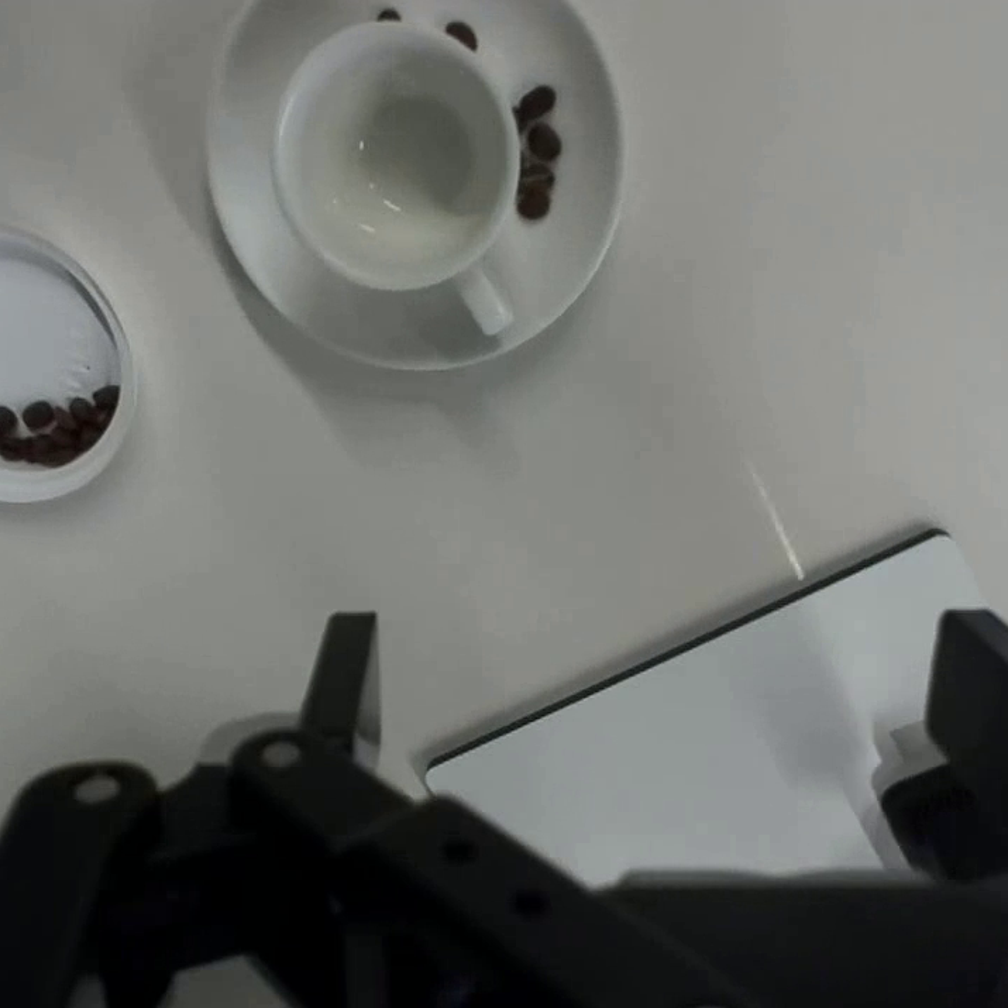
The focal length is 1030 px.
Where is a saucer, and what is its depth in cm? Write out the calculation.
Position in the image: (394, 329)
Edges: (210, 185), (622, 185)
Apparent size = 622 - 210 = 412 px
Physical size ≈ 12.0 cm
Distance = focal length · physical size / apparent size = 1030 · 12.0 / 412 = 30.0 cm
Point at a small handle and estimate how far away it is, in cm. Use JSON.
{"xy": [481, 293], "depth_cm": 30.7}
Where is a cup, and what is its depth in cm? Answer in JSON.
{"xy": [394, 152], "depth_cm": 29.6}
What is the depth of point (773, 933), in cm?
8.9
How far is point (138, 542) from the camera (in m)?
0.365
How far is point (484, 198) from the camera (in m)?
0.286
